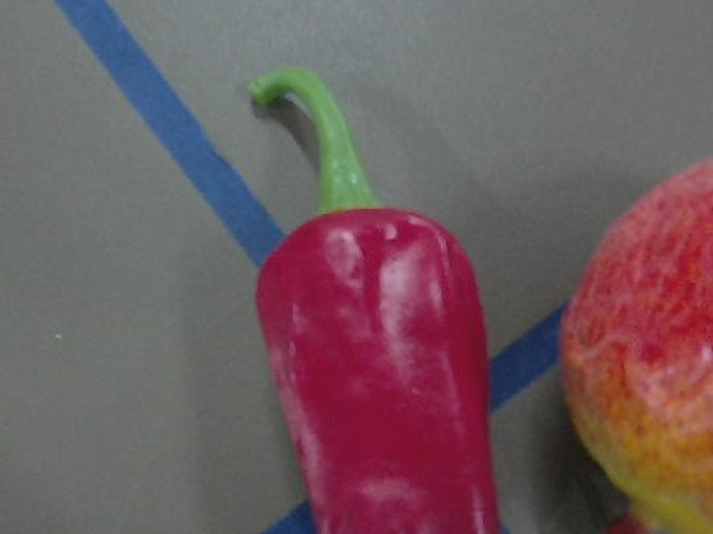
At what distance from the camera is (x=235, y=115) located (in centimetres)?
18.2

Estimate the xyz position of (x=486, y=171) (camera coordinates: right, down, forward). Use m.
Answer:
(0.031, -0.023, 0.180)

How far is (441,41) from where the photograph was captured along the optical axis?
0.608 feet

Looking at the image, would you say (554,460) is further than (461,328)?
Yes

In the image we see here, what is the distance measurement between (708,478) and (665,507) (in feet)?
0.036

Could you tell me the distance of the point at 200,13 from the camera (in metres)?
0.186

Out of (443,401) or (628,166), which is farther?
(628,166)

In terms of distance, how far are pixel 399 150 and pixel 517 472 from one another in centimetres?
8.0

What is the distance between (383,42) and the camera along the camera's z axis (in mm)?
185

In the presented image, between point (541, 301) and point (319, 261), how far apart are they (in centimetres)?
6.7

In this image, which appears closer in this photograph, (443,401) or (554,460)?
(443,401)

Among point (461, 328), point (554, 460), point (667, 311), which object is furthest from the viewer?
point (554, 460)

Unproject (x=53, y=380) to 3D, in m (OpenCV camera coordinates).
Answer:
(-0.070, 0.026, 0.171)

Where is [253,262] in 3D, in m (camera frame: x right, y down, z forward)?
(-0.024, -0.001, 0.176)

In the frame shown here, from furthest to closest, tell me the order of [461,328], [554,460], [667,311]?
1. [554,460]
2. [461,328]
3. [667,311]

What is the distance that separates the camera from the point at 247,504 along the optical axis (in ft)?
0.549

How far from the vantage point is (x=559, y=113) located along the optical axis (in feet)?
0.600

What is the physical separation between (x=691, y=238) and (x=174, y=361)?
11.3cm

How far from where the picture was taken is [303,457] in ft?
0.442

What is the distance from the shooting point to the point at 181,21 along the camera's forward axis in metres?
0.185

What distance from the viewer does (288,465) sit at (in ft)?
0.554

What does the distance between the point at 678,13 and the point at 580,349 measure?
0.111m
